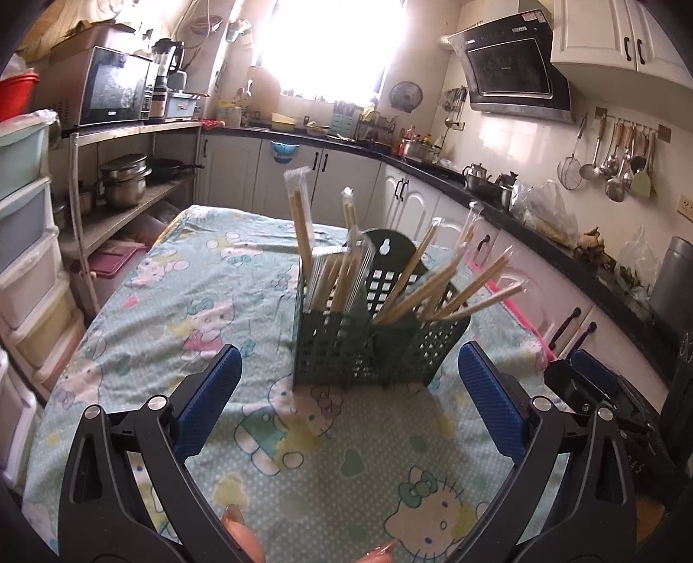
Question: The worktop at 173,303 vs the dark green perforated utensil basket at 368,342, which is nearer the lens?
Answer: It's the dark green perforated utensil basket.

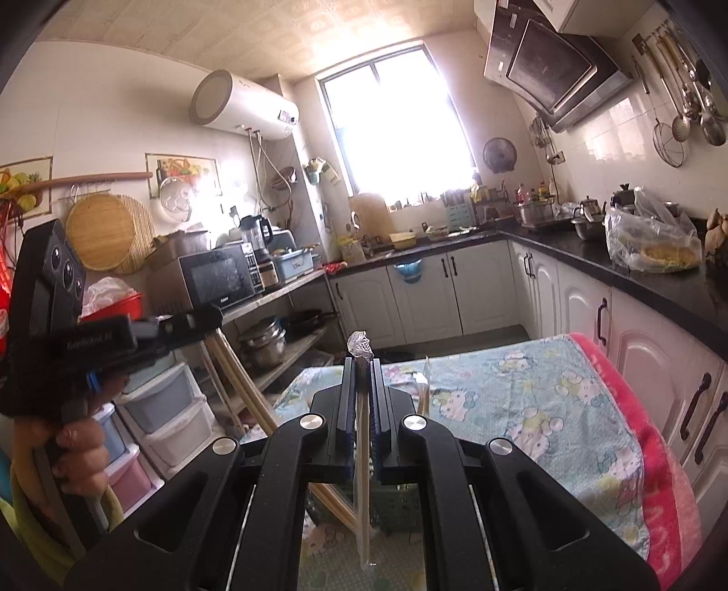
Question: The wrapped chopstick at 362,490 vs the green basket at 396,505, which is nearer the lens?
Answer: It's the wrapped chopstick.

